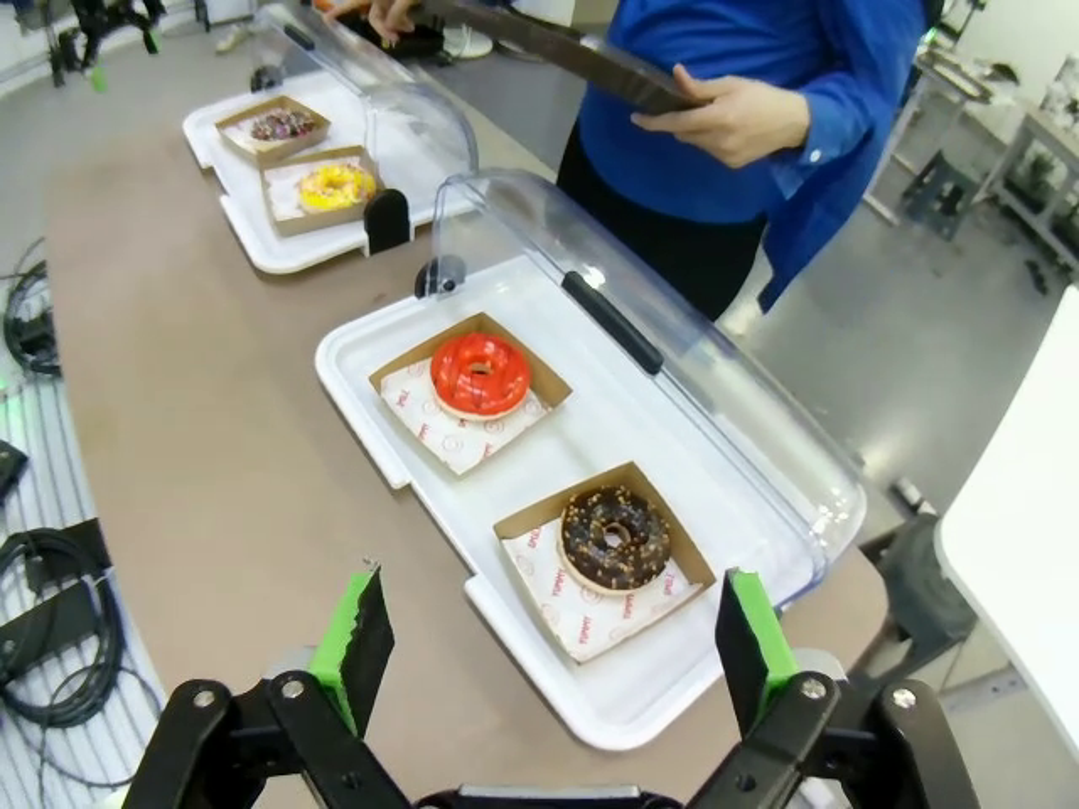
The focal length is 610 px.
Left or right: which direction should I push the yellow donut at x=334, y=186 to widen its gap from the photo's centre line? left
Should I tell a person facing the camera to turn to their right from the yellow donut at x=334, y=186 to find the chocolate donut at x=616, y=538? no
With a dark bar growing down from the image's top, would the chocolate donut at x=616, y=538 stay uncovered longer than the yellow donut at x=334, y=186? yes
